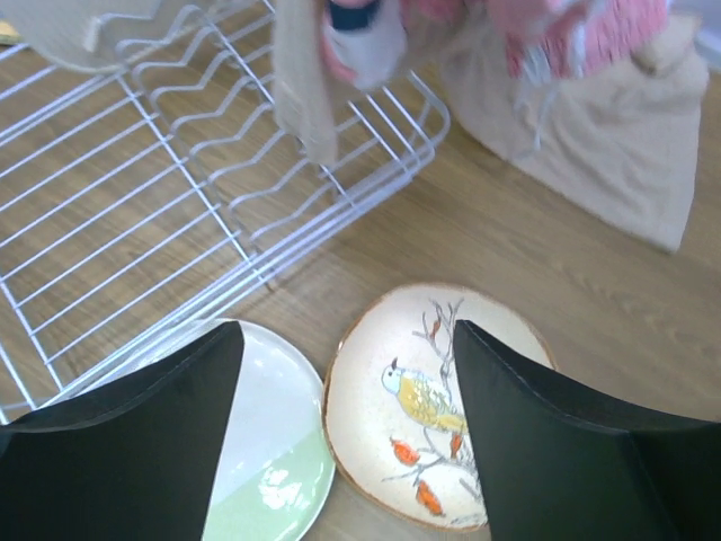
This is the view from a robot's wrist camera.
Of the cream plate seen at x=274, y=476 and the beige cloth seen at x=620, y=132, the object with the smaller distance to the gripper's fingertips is the cream plate.
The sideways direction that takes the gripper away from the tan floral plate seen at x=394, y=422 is left.
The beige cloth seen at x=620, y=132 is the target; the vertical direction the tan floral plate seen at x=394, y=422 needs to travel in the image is up.
